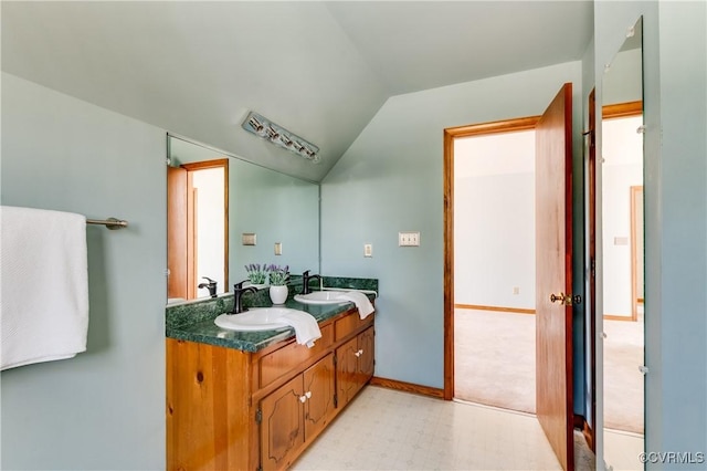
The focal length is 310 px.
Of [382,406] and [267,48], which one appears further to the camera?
[382,406]

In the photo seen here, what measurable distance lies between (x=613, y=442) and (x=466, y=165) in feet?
13.7

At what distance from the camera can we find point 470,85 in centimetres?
236

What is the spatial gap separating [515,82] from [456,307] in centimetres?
409

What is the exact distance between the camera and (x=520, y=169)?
493 cm

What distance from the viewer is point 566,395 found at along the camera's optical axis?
1614 mm

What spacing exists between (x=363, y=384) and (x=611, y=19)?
2.54m

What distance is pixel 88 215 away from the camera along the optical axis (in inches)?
48.7

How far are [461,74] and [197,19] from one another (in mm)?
1772

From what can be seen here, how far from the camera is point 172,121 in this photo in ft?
4.91

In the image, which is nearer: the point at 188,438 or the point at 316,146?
the point at 188,438

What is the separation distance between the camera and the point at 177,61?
1.30 m

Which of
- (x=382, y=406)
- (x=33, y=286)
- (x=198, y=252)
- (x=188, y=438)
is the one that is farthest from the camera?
(x=382, y=406)

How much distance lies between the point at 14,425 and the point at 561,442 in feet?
7.87

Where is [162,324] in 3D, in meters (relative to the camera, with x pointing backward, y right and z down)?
(-1.51, -0.93, 0.43)

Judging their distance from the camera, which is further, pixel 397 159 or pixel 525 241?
pixel 525 241

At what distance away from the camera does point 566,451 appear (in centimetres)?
161

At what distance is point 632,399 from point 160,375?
1.92m

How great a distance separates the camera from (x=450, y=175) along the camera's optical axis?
7.97 feet

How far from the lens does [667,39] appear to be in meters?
0.85

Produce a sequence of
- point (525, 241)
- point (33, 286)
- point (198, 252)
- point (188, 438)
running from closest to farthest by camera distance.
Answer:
point (33, 286) → point (188, 438) → point (198, 252) → point (525, 241)

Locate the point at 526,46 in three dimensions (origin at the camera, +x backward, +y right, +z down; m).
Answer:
(-1.93, 1.08, -1.17)

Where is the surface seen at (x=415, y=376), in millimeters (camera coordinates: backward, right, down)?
(-2498, 503, 1135)
